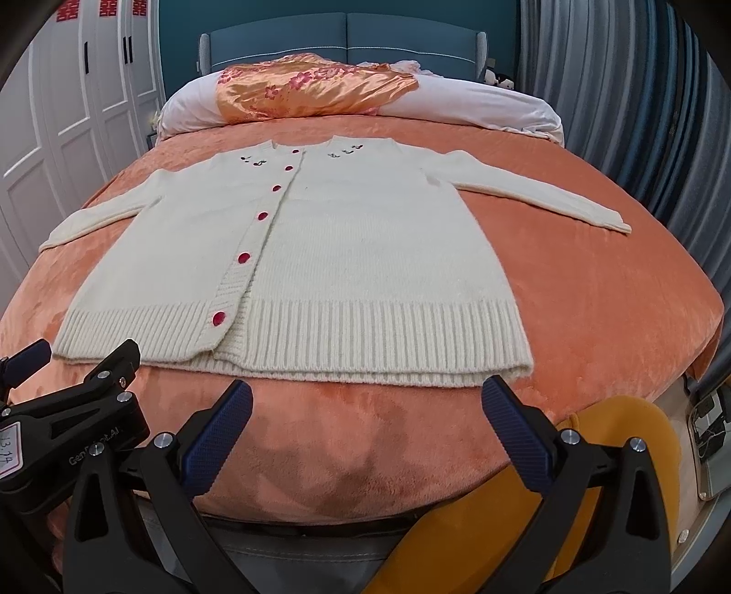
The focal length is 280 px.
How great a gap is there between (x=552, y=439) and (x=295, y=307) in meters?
0.182

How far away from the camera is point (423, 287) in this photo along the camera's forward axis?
0.726ft

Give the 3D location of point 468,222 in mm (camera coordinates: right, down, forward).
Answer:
(115, -84, 294)

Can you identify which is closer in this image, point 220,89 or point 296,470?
point 296,470

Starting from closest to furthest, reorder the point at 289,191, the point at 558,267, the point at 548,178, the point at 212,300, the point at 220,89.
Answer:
the point at 212,300
the point at 558,267
the point at 289,191
the point at 548,178
the point at 220,89

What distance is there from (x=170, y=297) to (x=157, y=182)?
1.232 ft

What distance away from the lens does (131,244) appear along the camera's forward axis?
269 millimetres

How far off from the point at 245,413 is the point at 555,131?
1.432 metres

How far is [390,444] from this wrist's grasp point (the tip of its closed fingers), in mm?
57

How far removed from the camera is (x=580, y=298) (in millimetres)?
234

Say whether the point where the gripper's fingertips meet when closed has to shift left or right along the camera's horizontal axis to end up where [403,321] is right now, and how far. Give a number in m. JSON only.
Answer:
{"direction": "right", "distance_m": 0.025}

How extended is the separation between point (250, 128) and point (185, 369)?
2.773 ft

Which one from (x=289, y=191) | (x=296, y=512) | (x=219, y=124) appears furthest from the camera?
(x=219, y=124)

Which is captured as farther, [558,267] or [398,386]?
[558,267]

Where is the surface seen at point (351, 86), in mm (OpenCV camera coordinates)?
(-48, -692, 734)

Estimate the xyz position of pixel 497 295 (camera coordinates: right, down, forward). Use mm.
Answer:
(104, -1, 205)

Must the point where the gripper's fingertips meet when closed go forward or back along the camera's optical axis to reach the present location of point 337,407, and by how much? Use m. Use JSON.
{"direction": "forward", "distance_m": 0.035}

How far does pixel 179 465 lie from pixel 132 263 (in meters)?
0.301

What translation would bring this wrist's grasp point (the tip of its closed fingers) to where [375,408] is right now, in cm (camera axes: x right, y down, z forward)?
(0.5, 3.3, 3.5)

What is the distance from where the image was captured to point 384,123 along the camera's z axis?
0.703 metres

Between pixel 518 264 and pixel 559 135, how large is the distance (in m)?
1.186

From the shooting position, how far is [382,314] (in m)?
0.202

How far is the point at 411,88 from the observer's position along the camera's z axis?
73.1 centimetres

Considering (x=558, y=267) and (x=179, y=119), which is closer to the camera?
(x=558, y=267)

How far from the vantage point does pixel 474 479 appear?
13.8 centimetres

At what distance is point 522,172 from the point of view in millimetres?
502

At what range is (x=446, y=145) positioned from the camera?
1.894ft
